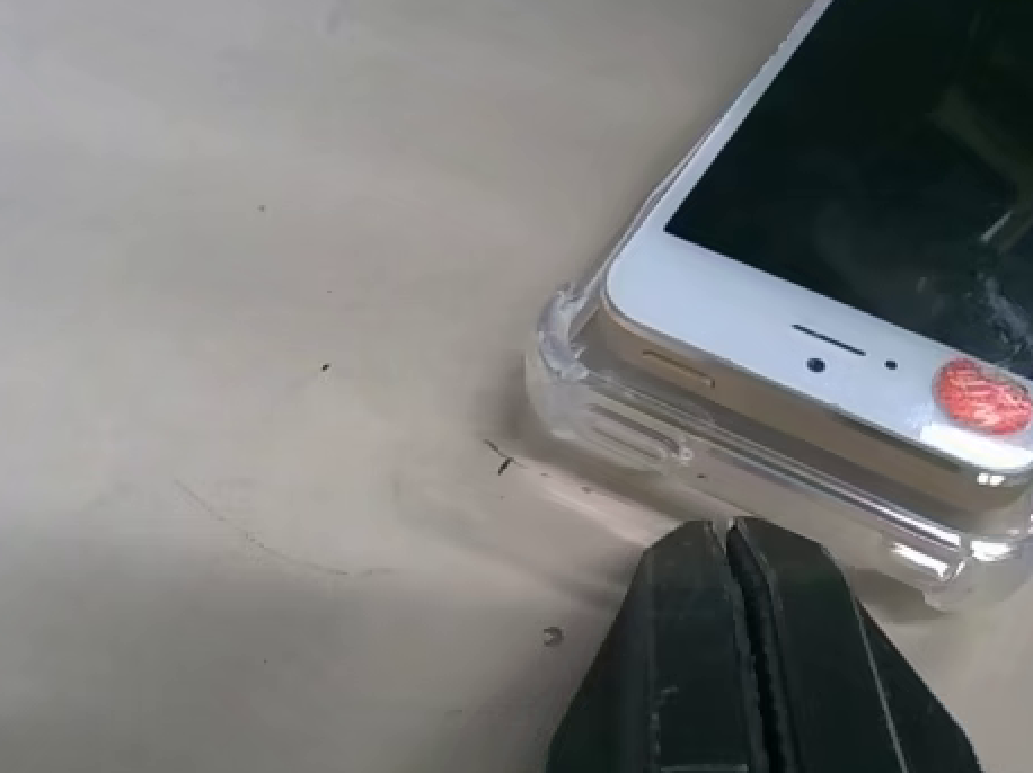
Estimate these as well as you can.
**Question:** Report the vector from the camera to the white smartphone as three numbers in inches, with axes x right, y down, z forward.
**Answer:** (1.2, -1.4, 4.6)

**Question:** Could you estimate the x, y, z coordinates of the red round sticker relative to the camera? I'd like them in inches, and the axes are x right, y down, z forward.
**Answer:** (1.5, -0.5, 4.1)

